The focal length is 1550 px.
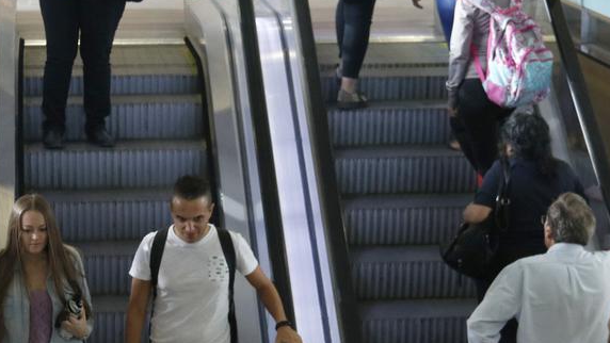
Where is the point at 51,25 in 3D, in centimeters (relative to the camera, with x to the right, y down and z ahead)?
(-126, -73, 770)

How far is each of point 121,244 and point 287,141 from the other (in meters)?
0.98

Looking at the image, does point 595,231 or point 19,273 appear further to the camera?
point 595,231

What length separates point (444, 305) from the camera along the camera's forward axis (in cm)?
703

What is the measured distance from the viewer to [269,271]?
6660 mm

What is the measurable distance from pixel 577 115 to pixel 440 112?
114 cm

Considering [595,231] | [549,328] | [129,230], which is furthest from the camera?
[129,230]

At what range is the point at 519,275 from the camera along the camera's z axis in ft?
17.1

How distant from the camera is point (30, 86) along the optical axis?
8.49m

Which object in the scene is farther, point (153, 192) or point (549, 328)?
point (153, 192)

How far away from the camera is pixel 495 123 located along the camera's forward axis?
7.00 metres

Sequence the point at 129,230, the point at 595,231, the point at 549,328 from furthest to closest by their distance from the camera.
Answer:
the point at 129,230, the point at 595,231, the point at 549,328

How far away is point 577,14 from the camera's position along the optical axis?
8.73 m

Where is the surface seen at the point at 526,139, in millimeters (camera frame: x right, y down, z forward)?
(863, -127, 6030)

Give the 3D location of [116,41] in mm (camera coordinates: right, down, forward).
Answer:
(-1158, -804, 9548)

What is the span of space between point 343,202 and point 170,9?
354 cm

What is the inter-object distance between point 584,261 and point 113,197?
3.20m

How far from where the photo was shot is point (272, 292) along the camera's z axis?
5379 millimetres

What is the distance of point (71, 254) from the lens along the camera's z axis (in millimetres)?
5372

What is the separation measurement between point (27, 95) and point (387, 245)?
235cm

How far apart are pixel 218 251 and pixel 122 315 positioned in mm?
2056

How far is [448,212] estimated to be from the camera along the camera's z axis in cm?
741
